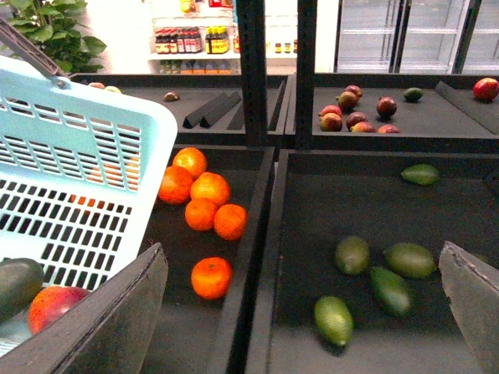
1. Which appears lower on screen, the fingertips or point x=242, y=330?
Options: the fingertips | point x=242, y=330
point x=242, y=330
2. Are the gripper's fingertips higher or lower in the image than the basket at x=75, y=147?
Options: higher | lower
lower
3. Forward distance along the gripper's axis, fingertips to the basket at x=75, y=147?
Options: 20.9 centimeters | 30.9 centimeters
30.9 centimeters
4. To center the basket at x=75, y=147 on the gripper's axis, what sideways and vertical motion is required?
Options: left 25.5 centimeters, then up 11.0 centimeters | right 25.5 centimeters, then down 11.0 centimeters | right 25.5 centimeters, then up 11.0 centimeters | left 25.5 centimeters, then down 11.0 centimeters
left 25.5 centimeters, then down 11.0 centimeters
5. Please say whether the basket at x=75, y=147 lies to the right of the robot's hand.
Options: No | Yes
No
